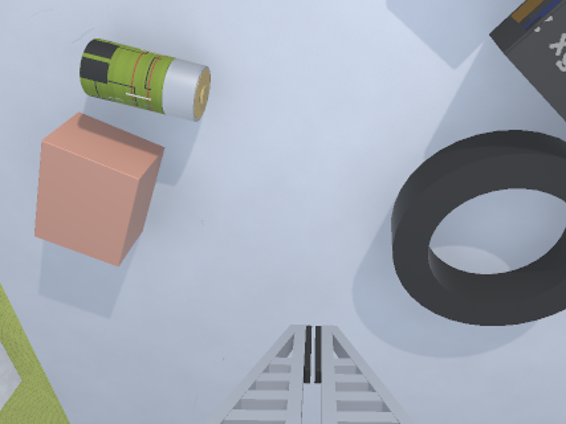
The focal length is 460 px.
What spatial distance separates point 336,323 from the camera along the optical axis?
1.018 ft

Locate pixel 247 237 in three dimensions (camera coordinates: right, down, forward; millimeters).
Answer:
(-21, 16, 278)

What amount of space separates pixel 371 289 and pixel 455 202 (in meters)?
0.095

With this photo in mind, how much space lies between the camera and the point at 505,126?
0.690 feet

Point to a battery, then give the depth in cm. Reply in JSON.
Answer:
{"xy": [145, 80], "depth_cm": 20.2}

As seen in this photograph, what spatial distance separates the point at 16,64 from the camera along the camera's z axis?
236mm

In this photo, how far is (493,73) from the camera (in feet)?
0.648

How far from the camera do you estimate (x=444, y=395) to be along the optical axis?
0.338 meters

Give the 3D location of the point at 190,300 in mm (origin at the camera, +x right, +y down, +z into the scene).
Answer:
(-62, 60, 319)

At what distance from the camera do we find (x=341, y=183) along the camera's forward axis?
0.245 m

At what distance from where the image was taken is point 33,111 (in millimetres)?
251

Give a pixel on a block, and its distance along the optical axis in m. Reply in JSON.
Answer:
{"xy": [94, 187], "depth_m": 0.231}

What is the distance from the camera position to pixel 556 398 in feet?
1.051
